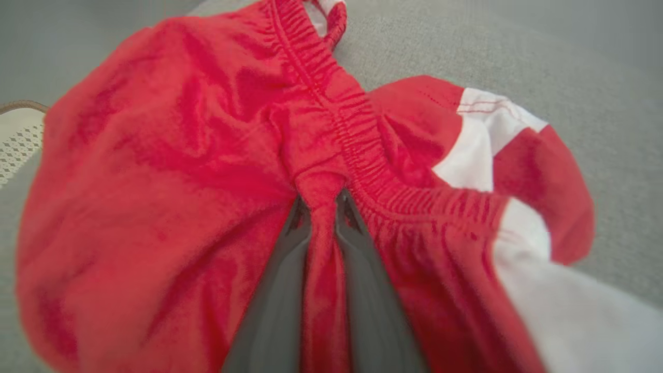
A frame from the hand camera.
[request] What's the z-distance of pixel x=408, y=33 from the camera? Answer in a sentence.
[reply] Along the camera's viewing axis, pixel x=408, y=33 is 19.1 centimeters out.
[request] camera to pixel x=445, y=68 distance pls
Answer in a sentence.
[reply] In camera coordinates, pixel x=445, y=68 has a depth of 17.0 centimeters.
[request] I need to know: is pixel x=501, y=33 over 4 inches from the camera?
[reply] Yes.
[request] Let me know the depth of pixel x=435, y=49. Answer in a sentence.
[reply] The camera sees pixel x=435, y=49 at a depth of 18.1 centimeters.
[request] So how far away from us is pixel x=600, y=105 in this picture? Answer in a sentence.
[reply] The camera is separated from pixel x=600, y=105 by 16.0 centimeters.
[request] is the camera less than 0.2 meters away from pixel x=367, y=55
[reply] Yes.
